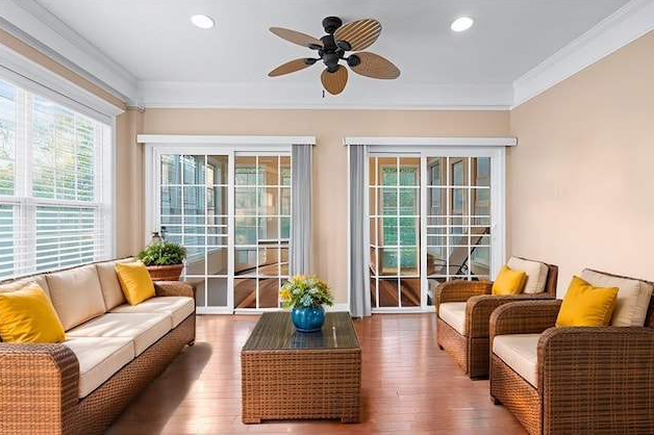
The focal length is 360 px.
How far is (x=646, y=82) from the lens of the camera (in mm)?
2783

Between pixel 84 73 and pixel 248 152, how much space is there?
191cm

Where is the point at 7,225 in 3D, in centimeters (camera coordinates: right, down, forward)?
(-249, 6, 280)

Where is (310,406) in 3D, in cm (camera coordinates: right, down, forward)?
(-10, 120, 227)

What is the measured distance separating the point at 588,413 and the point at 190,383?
2693 millimetres

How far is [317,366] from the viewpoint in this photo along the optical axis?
225 centimetres

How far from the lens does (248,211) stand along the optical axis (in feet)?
15.8

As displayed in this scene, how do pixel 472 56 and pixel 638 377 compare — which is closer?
pixel 638 377

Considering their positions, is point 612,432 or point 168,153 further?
point 168,153

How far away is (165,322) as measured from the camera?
2.93 metres

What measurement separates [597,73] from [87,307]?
192 inches

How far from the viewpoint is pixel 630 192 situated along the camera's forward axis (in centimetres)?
290

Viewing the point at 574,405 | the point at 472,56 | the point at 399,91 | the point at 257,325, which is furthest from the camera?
the point at 399,91

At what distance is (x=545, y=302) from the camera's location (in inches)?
104

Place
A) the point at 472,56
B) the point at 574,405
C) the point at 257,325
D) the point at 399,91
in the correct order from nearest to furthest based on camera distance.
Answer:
the point at 574,405, the point at 257,325, the point at 472,56, the point at 399,91

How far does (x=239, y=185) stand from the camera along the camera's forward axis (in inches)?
189

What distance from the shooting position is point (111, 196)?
166 inches

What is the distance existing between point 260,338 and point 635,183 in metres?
3.17

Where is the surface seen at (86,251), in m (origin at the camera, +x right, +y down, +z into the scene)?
(-2.57, 0.36, 3.83)

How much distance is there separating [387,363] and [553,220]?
240 centimetres

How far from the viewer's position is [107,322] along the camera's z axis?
2.79 metres

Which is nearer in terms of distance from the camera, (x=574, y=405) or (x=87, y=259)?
(x=574, y=405)

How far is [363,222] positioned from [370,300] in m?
1.03
